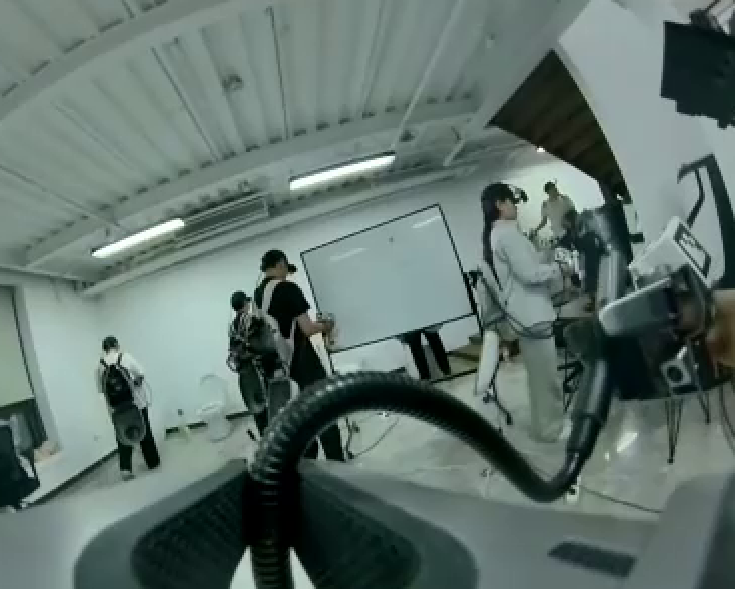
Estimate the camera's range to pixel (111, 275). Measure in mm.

3208mm

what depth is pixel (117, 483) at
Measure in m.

1.803m

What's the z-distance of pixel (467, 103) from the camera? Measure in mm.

2964mm

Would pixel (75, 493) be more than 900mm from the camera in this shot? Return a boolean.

True

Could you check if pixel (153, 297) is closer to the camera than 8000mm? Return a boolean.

True

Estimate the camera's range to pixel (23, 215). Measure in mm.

1480mm

